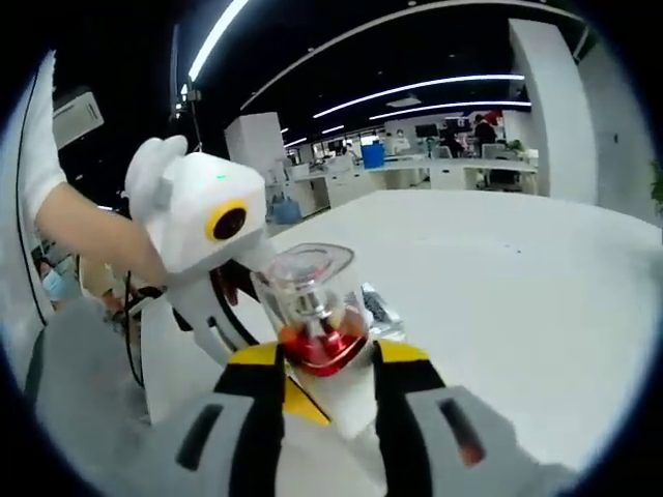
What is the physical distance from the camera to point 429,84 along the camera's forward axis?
3.312 meters

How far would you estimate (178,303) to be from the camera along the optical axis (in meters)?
0.109

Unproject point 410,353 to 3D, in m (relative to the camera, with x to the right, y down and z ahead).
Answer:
(0.038, 0.050, 0.089)

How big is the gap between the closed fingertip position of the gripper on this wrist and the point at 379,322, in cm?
15.1

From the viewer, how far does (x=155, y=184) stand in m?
0.081

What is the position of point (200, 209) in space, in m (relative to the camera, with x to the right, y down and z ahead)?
(-0.061, -0.018, 0.089)

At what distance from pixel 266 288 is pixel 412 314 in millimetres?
235

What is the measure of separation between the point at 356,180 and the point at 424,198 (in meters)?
2.012

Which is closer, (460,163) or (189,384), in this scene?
(189,384)

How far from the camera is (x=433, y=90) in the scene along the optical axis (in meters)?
3.804

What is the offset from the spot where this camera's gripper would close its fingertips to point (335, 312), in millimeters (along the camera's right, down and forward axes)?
(-9, -29, -41)

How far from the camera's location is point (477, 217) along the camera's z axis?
50.9 cm

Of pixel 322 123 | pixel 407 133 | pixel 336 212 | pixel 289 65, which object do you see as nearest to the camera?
pixel 336 212

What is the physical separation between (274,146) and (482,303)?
499.4 cm

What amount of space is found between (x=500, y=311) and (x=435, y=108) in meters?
5.771

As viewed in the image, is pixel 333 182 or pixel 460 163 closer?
pixel 460 163

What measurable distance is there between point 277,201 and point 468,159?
327.5 centimetres

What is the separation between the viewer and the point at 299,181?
3654mm

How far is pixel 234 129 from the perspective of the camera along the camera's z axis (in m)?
3.995

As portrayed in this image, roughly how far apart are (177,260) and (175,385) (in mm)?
250

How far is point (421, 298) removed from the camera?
11.31 inches

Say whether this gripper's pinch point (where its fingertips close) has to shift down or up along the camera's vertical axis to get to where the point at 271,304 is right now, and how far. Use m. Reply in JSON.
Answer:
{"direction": "up", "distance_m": 0.031}

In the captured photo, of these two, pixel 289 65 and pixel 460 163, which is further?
pixel 289 65

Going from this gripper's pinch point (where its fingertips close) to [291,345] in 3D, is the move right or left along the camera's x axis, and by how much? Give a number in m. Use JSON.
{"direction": "left", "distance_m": 0.029}

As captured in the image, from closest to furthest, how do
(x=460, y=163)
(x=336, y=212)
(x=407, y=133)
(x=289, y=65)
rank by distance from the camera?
(x=336, y=212)
(x=460, y=163)
(x=289, y=65)
(x=407, y=133)

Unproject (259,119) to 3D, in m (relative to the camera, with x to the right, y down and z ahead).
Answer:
(-1.605, -2.910, 4.147)

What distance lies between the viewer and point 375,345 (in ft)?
0.335
